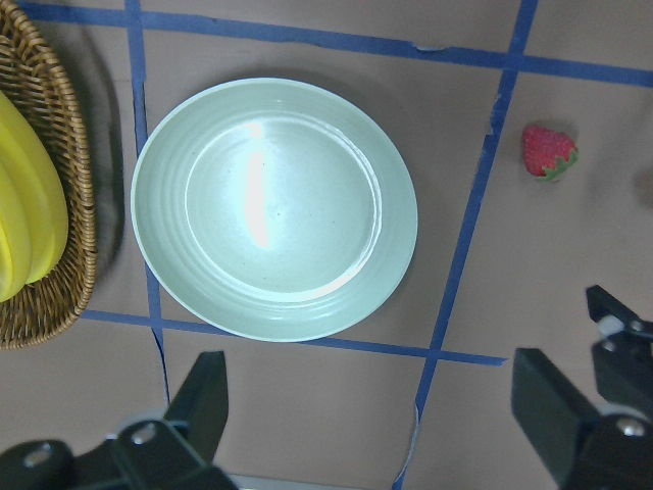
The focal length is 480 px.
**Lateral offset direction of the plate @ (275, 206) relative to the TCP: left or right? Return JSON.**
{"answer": "left"}

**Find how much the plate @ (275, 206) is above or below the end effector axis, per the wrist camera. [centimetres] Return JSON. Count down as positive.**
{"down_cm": -2.7}

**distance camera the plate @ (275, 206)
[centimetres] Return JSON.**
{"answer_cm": 34.0}

